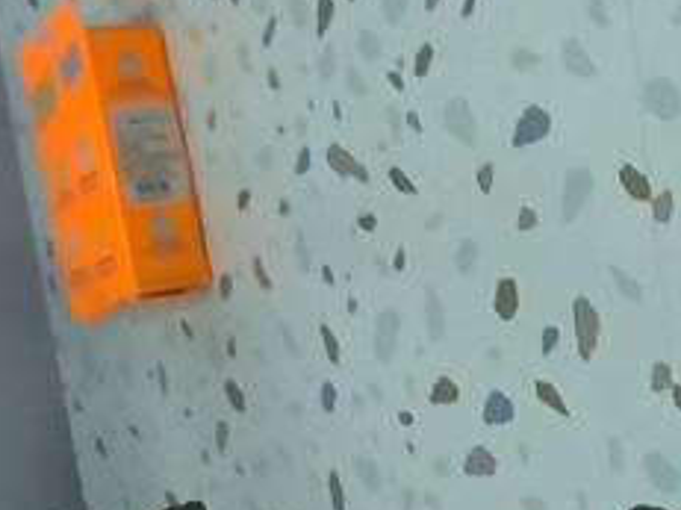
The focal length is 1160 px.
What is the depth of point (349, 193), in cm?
47.0
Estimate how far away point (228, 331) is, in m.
0.587
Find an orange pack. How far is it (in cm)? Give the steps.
Location: (110, 131)
Opposite edges: (87, 26), (141, 295)
Apparent span = √((141 − 87)² + (295 − 26)²) = 274 px
Real span ≈ 13.3 cm
Depth = focal length × real span / apparent span = 1160 × 13.3 / 274 = 56.3 cm
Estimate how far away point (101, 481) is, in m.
0.809
